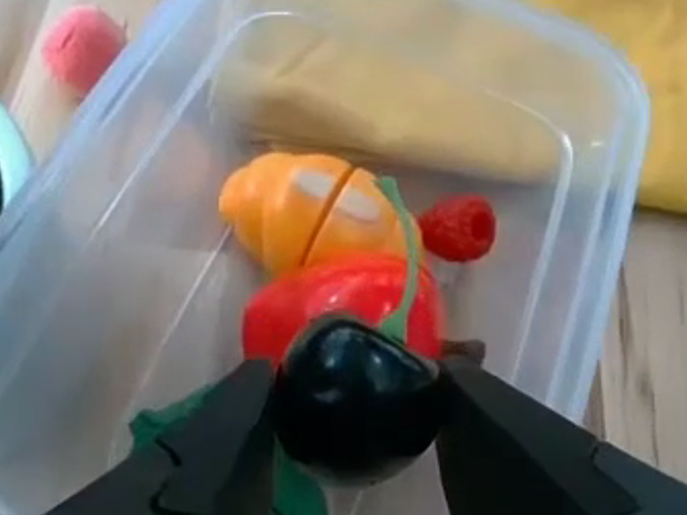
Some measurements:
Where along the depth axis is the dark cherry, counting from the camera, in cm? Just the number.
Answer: 9.3
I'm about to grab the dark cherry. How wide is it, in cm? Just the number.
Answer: 2.5
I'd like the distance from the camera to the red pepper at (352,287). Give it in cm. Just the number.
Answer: 17.4
